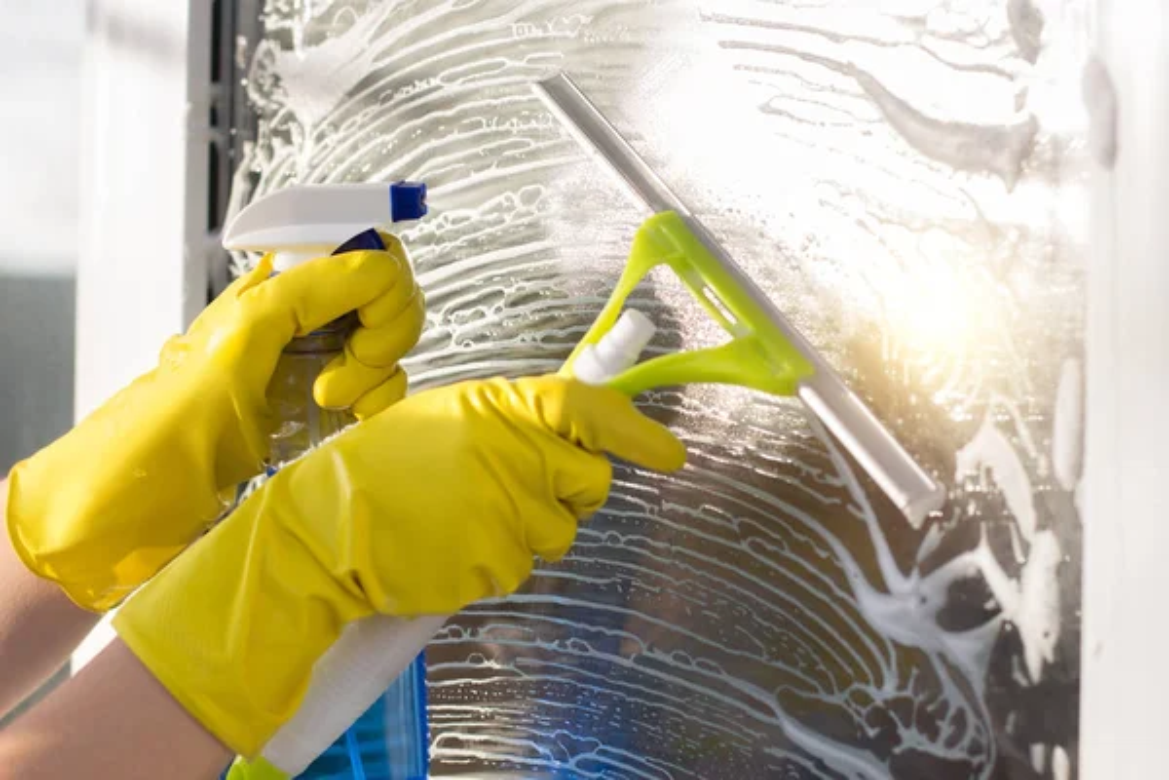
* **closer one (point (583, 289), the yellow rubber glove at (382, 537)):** yellow rubber glove at (382, 537)
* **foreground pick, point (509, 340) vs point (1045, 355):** point (1045, 355)
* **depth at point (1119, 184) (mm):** 786
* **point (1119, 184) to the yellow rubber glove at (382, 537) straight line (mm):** 389
